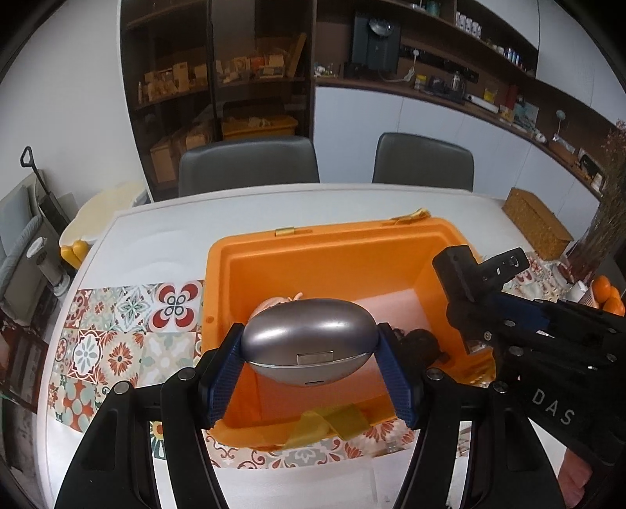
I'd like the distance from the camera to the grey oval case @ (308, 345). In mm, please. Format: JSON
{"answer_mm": 91}
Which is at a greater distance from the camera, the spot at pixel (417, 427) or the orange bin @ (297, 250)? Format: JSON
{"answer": "orange bin @ (297, 250)"}
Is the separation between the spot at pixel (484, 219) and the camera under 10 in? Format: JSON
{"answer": false}
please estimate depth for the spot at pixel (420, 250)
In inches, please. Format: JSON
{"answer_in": 11}
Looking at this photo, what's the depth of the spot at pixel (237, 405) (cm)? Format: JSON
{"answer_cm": 16}
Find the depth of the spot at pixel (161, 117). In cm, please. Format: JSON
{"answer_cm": 88}
